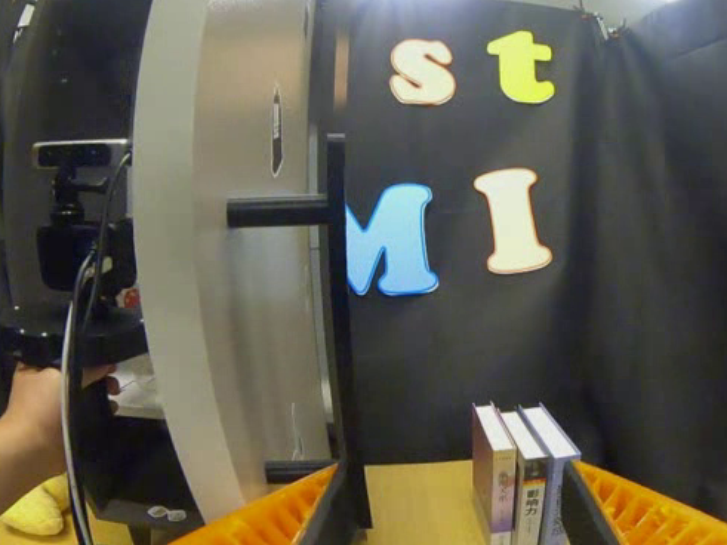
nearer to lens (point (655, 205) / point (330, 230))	point (330, 230)
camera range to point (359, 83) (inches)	43
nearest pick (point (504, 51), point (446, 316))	point (446, 316)
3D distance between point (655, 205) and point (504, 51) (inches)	26
